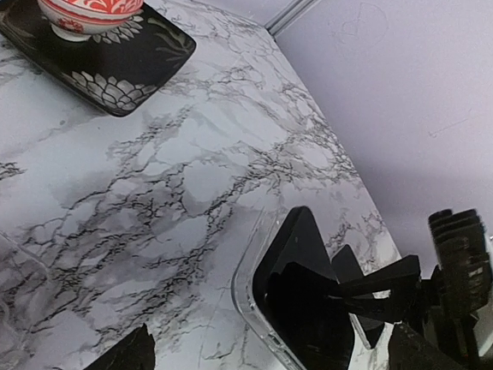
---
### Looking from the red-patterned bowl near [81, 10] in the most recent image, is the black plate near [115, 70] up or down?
Down.

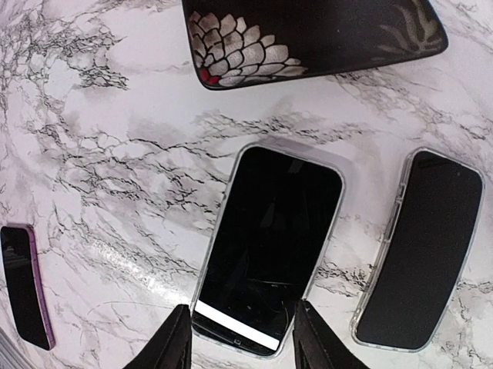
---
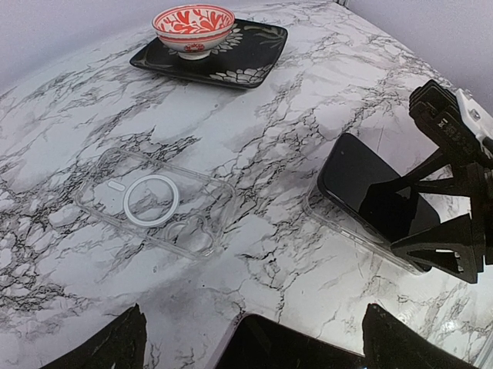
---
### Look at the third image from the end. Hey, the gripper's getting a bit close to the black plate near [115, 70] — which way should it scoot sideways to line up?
Left.

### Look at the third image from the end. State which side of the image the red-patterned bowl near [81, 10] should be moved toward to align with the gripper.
Right.

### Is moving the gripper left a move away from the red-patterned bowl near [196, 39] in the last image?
No.

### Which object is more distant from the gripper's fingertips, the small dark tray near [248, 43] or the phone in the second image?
The small dark tray.

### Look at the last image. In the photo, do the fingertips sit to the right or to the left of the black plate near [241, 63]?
Right.

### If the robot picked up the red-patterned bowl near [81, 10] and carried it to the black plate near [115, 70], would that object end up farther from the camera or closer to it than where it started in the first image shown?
Farther.

